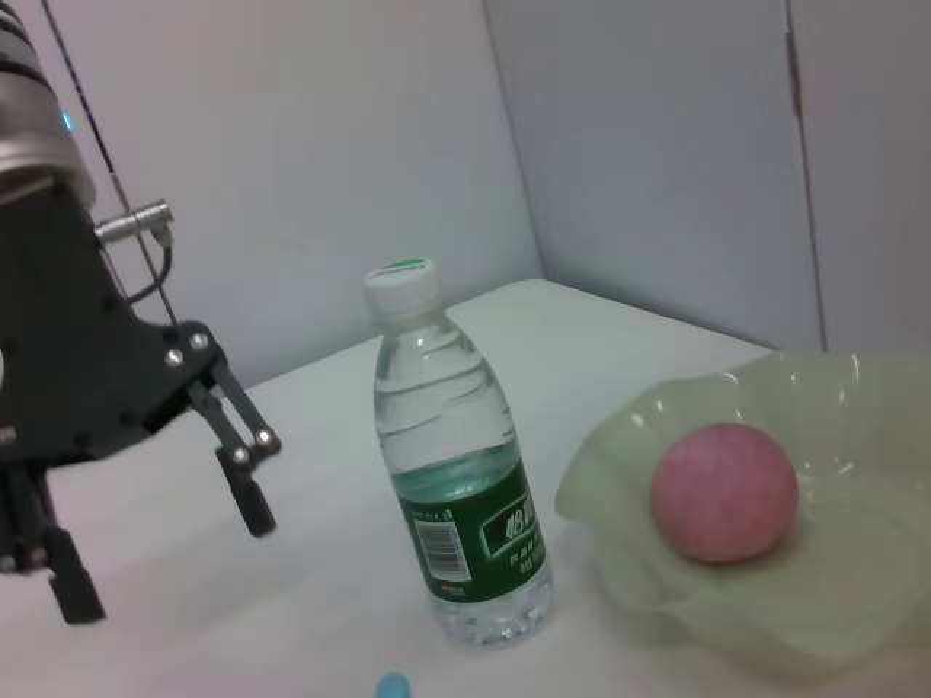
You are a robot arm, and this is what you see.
What width must the gripper clear to close on the bottle?
5.8 centimeters
